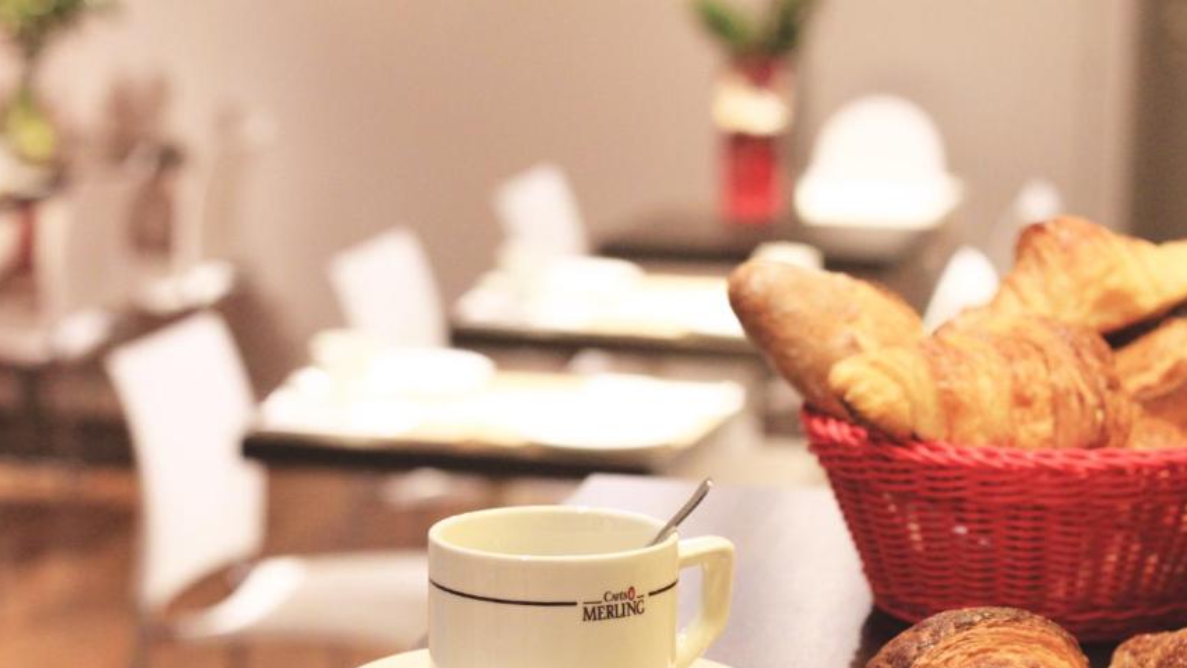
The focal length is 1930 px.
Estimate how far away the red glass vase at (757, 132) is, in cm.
435.2
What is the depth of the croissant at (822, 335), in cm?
115.2
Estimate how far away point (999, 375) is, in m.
1.052
